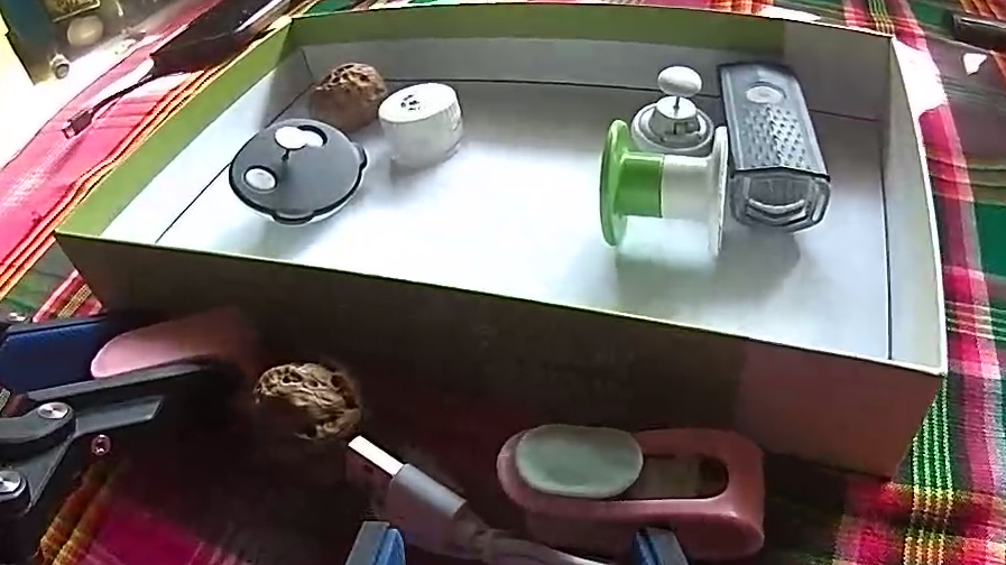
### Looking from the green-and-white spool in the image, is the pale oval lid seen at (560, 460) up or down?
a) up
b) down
b

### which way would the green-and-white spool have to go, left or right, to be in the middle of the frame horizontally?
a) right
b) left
b

